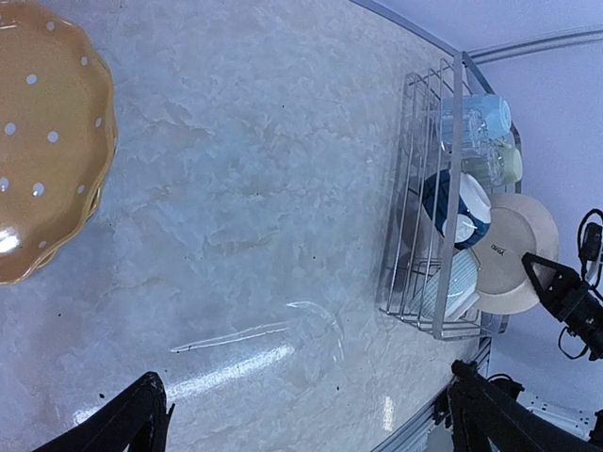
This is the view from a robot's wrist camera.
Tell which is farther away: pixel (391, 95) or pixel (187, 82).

pixel (391, 95)

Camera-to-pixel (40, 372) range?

around 18.9 centimetres

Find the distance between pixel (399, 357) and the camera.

around 48.3 centimetres

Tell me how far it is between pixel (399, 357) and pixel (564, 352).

around 50.7 centimetres

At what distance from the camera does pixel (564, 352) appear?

around 59.3 centimetres

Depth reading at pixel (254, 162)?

around 31.7 centimetres

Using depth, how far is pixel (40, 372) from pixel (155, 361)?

around 10.4 centimetres

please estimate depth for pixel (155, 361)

around 25.4 centimetres

